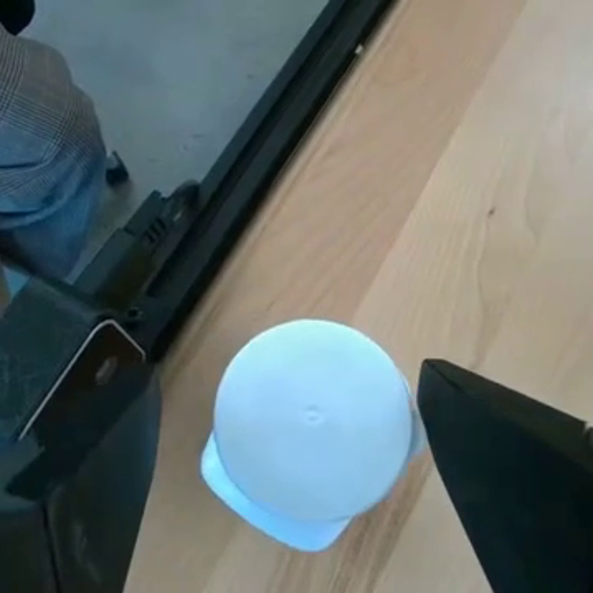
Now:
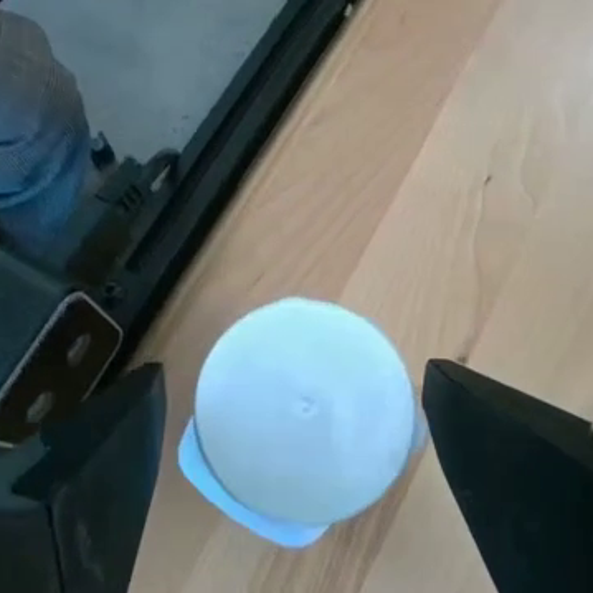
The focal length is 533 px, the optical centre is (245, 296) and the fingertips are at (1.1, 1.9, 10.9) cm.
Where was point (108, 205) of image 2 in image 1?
[135, 238]
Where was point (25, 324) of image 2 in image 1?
[60, 348]
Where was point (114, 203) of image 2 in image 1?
[141, 236]
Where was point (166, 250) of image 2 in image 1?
[185, 276]
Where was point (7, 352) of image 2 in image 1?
[43, 374]
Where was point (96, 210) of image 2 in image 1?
[124, 243]
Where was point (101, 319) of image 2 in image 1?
[127, 343]
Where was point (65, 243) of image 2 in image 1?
[93, 273]
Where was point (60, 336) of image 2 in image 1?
[90, 359]
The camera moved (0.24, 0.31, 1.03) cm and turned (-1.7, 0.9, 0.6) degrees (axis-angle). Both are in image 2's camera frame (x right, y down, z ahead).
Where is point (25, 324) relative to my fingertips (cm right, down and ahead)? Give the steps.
Same point in image 1: (60, 348)
Lens distortion: small
With the camera's turn undone = (60, 348) rotated by (1.7, -0.9, -0.6) degrees = (52, 334)
Shift in x = 52 - 25 = 27 px
Pixels from centre = 52 - 245 = -193 px
Depth = (focal length × move right - pixels from centre × move ahead) / shift = (533 × 0.24 - (-193) × 1.03) / 27 = (127.92 - (-198.79)) / 27 = 326.71 / 27 = 12.1 cm
Right of the camera = (x - centre x) × depth / focal length = (25 - 245) × 12.1 / 533 = -5.0 cm
Down from the camera = (y - centre y) × depth / focal length = (324 - 296) × 12.1 / 533 = 0.6 cm
Offset = (right, down, depth) - fingertips = (-5.0, 0.6, 12.1) - (1.1, 1.9, 10.9) = (-6.1, -1.3, 1.2) cm
Between the fingers? no
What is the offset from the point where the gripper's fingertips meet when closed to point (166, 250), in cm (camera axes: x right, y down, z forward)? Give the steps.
Same point in image 1: (185, 276)
Lens distortion: small
With the camera's turn undone = (185, 276) rotated by (1.7, -0.9, -0.6) degrees = (176, 261)
Shift in y = 261 - 250 = 11 px
Pixels from centre = 261 - 296 = -35 px
Depth = (focal length × move down - pixels from centre × move ahead) / shift = (533 × 0.31 - (-35) × 1.03) / 11 = (165.23 - (-36.05)) / 11 = 201.28 / 11 = 18.3 cm
Right of the camera = (x - centre x) × depth / focal length = (166 - 245) × 18.3 / 533 = -2.7 cm
Down from the camera = (y - centre y) × depth / focal length = (250 - 296) × 18.3 / 533 = -1.6 cm
Offset = (right, down, depth) - fingertips = (-2.7, -1.6, 18.3) - (1.1, 1.9, 10.9) = (-3.8, -3.5, 7.4) cm
Between the fingers? no
